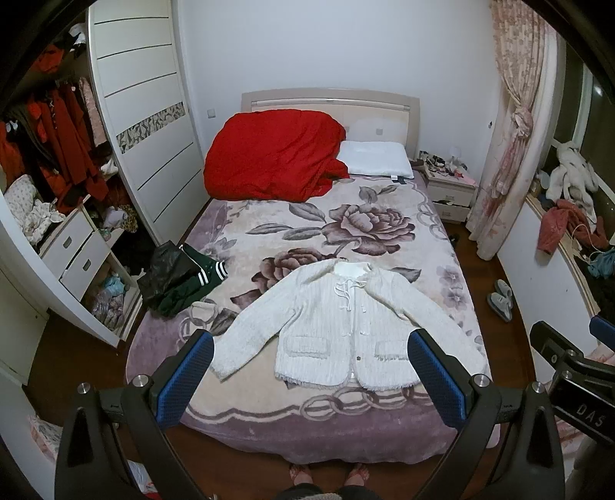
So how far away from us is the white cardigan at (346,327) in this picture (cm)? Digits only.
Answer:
74.8
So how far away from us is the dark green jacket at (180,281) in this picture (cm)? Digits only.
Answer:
82.3
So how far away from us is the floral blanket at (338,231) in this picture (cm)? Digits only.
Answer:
107.8
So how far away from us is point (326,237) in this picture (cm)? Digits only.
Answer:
105.3
